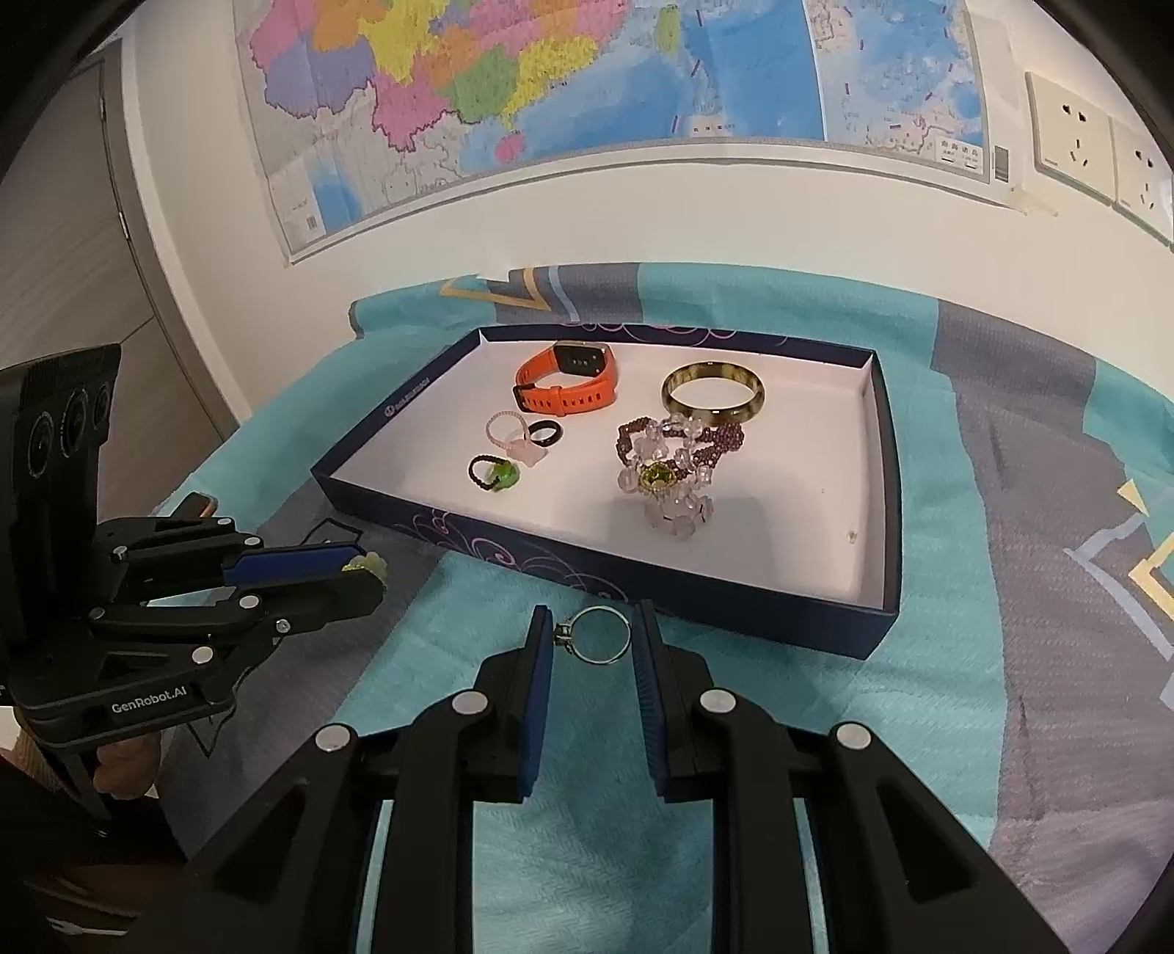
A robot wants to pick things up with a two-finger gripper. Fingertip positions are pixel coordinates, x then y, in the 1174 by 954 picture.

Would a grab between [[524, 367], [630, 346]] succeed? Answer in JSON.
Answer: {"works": false, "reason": "slips"}

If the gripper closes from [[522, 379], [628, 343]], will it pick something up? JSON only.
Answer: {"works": false, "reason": "blocked"}

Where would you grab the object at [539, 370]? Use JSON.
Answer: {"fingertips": [[501, 401], [631, 369]]}

